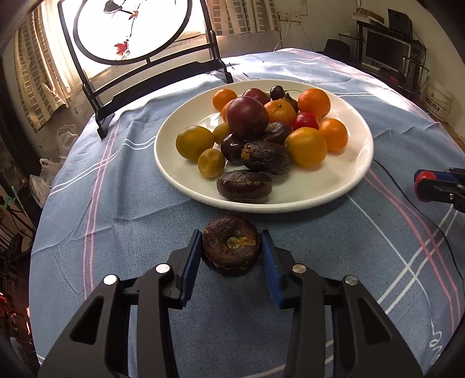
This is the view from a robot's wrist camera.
**Between the red tomato at (304, 120) and the dark wrinkled fruit at (231, 239), which would max() with key set to pixel x return, the red tomato at (304, 120) or the dark wrinkled fruit at (231, 239)?**
the red tomato

**If the photo were flipped upside down, which of the dark wrinkled fruit at (231, 239) or the red tomato at (304, 120) would end up nearer the bottom edge?**
the red tomato

**Reading this image like a line of Arabic text, which would you reach first, the red tomato at (304, 120) or the dark wrinkled fruit at (231, 239)?**
the red tomato

